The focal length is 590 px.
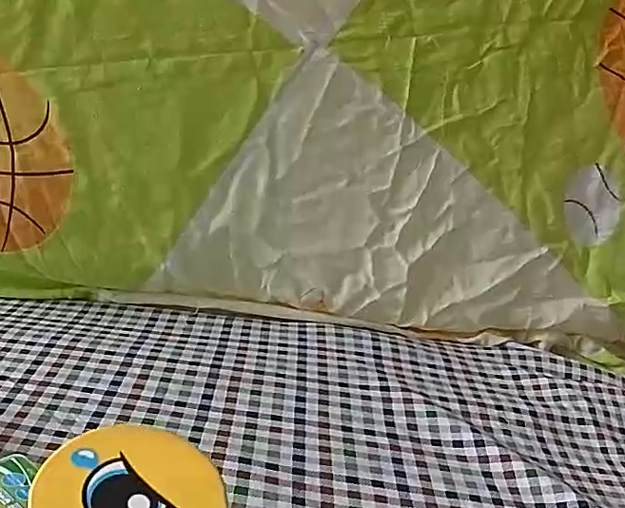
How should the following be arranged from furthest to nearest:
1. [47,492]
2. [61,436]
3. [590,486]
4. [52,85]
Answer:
[52,85], [590,486], [61,436], [47,492]

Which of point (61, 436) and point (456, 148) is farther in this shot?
point (456, 148)

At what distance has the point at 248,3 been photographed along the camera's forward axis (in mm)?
378

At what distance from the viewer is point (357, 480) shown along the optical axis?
272 millimetres

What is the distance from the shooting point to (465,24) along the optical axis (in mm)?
405

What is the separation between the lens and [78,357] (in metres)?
0.345

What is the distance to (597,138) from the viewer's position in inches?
17.31

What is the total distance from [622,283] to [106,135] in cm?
43.2

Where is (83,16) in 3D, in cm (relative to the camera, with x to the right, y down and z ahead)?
(-14.1, -17.0, 35.8)

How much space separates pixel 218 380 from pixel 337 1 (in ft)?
0.891

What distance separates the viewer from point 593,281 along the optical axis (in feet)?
1.529

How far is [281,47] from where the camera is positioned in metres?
0.389

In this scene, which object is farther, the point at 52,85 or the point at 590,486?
the point at 52,85

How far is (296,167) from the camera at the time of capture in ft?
1.350

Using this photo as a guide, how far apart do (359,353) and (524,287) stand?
0.518ft

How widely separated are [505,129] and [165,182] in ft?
0.842

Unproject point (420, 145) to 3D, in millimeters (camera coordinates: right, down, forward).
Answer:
(81, -81, 421)

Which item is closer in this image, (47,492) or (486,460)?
(47,492)

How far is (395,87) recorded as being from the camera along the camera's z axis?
1.339 ft

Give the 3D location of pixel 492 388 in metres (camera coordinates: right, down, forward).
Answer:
(0.130, 0.086, 0.395)

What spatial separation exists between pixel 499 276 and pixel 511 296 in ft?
0.066

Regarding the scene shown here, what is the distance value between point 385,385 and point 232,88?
220 millimetres

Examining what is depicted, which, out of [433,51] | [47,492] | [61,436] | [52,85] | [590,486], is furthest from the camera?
[433,51]
